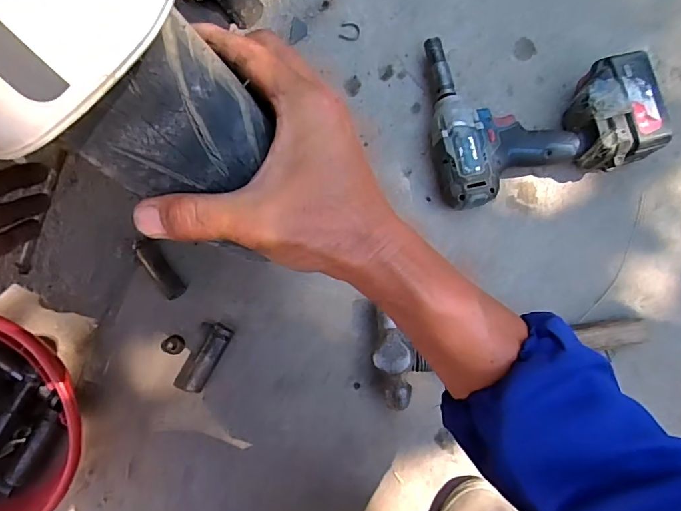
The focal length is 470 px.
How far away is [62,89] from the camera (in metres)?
0.162

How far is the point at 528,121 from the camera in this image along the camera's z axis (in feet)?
1.840

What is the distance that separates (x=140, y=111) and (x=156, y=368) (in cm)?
41.9

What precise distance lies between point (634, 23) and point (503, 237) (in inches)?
12.22

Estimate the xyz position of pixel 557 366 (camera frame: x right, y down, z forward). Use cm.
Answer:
(11.6, 5.9, 24.6)

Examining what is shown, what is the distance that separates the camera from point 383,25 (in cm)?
57.5

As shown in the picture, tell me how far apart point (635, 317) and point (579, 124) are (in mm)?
228

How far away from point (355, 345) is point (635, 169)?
0.387m

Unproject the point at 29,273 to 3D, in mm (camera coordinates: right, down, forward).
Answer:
(-371, 21, 562)

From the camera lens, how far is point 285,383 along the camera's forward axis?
543mm

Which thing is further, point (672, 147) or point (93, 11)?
point (672, 147)

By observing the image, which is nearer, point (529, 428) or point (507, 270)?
point (529, 428)

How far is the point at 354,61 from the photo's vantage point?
1.888ft

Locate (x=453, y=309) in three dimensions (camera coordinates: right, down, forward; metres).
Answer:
(0.061, 0.029, 0.249)

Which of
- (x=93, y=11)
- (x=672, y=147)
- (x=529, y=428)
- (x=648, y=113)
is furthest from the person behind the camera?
(x=672, y=147)

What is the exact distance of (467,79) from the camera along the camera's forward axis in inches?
22.54

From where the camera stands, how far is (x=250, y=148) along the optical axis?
231 millimetres

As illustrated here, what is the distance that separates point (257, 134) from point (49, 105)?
92mm

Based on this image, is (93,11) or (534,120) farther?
(534,120)

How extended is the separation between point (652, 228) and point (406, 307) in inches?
17.13

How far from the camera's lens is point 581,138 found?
502 millimetres

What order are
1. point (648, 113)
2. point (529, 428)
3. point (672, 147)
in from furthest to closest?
point (672, 147), point (648, 113), point (529, 428)

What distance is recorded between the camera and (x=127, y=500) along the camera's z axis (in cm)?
53.0
